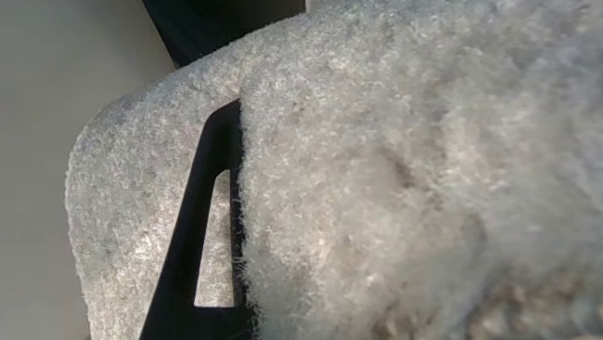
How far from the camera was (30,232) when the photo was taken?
1.395ft

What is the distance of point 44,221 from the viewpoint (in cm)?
43.1

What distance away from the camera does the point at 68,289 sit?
1.879ft

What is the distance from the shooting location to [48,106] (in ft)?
1.11

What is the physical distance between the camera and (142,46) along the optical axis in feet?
1.27

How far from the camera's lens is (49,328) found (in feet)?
2.00
